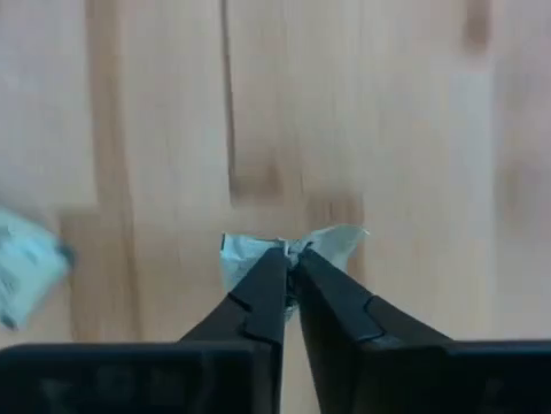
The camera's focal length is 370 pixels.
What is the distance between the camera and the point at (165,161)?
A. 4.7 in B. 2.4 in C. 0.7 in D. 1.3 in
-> A.
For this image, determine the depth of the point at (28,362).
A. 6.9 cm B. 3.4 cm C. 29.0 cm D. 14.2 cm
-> B.
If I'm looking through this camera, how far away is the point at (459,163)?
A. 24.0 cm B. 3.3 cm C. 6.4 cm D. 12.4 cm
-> D.
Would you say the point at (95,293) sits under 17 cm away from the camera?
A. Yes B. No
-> A.
